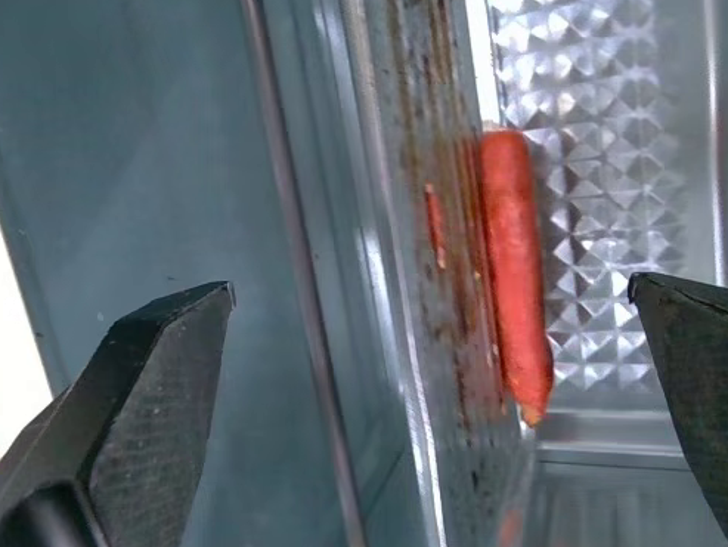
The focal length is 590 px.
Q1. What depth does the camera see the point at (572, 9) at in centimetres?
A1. 24.1 cm

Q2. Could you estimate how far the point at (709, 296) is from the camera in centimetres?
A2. 8.3 cm

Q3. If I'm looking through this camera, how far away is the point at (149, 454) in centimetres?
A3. 6.9 cm

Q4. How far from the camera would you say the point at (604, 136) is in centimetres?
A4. 25.0 cm

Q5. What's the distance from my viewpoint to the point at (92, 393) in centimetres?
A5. 6.6 cm

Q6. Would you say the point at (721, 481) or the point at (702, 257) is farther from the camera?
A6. the point at (702, 257)

